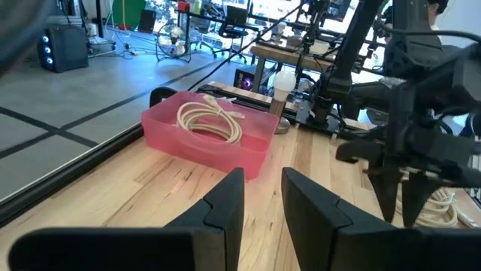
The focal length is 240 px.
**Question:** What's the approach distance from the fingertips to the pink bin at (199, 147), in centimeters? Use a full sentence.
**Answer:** Looking down the gripper's axis, the fingertips are behind the pink bin by 32.9 cm.

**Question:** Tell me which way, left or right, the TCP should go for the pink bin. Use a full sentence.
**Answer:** Compared with the jaws, the pink bin is off to the left.

